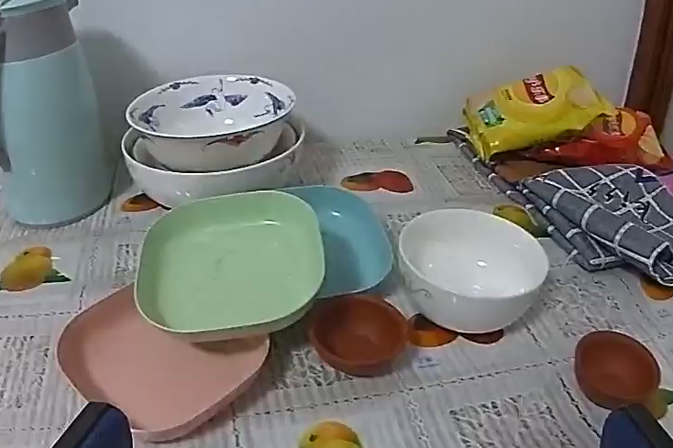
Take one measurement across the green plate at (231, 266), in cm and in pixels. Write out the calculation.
Real size ≈ 14.5 cm
Edge pixels: (135, 277), (323, 254)
Apparent size = √((323 − 135)² + (277 − 254)²) = 189 px
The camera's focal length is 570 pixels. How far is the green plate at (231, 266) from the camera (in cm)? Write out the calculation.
Distance = focal length × real size / apparent size = 570 × 14.5 / 189 = 43.7 cm
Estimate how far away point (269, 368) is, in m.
0.40
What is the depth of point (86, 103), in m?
0.51
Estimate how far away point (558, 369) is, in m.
0.42
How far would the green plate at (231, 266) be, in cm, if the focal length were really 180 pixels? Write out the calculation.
Distance = focal length × real size / apparent size = 180 × 14.5 / 189 = 13.8 cm
